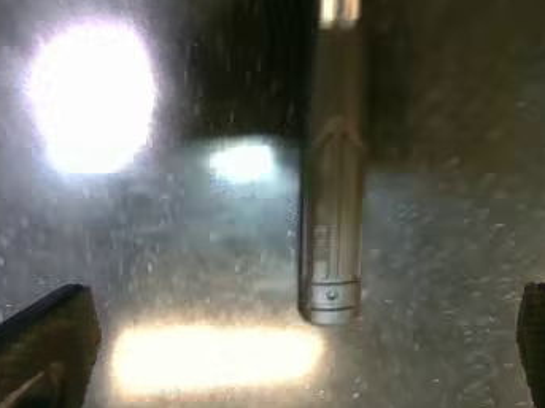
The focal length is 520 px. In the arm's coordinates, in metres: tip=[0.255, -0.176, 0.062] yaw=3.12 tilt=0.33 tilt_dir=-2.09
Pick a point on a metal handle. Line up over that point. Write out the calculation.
Metal handle: pixel (336, 81)
Going straight down, the gripper lands at: (291, 143)
Gap right in the image ≈ 0.015 m
Gap up in the image ≈ 0.022 m
Image right, in the arm's axes = (cos(yaw), sin(yaw)) = (cos(3.12), sin(3.12)) = (-1.000, 0.022)
Image up, in the arm's axes = (-sin(yaw), cos(yaw)) = (-0.022, -1.000)
Move = gap right × image right + gap up × image up = 0.015 × (-1.000, 0.022) + 0.022 × (-0.022, -1.000) = (-0.015, -0.022) m
Target = tip + move = (0.255, -0.176) + (-0.015, -0.022) = (0.240, -0.198) m
Distance to move = √((-0.015)² + (-0.022)²) = 0.027 m
Lined up before the move (within 0.02 m)? 0.027 ≥ 0.02, so no
